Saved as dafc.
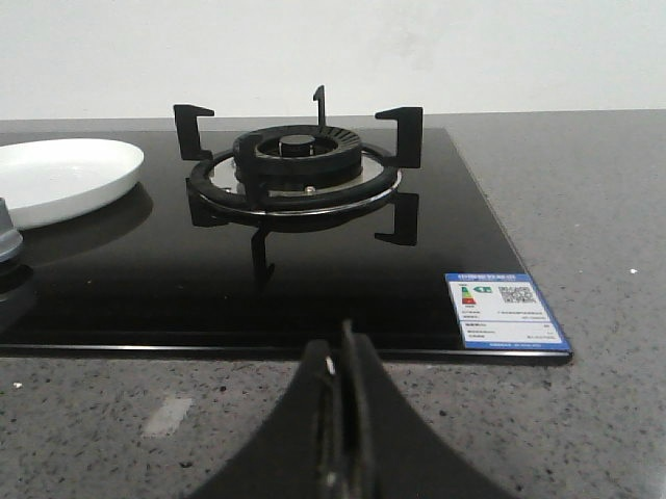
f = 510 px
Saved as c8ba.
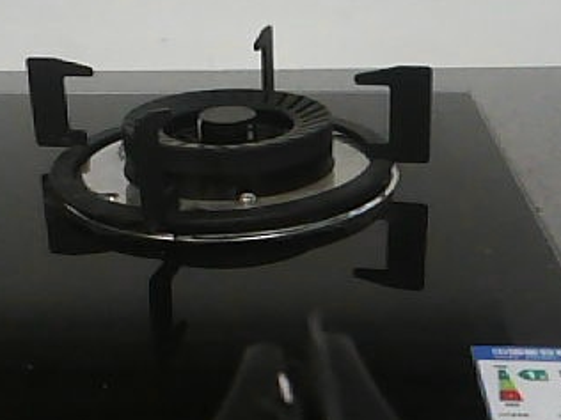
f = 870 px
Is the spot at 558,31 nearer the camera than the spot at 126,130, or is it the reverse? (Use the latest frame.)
the spot at 126,130
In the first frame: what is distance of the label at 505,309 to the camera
254mm
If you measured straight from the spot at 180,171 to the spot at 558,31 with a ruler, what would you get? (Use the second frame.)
405mm
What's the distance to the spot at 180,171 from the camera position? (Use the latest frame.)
403mm
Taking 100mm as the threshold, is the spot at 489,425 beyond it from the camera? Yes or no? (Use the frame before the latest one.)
yes
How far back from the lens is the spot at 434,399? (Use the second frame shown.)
272mm
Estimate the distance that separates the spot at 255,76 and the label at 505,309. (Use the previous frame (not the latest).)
518mm
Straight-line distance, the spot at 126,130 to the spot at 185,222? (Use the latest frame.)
76mm
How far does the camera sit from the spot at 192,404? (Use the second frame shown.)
273mm
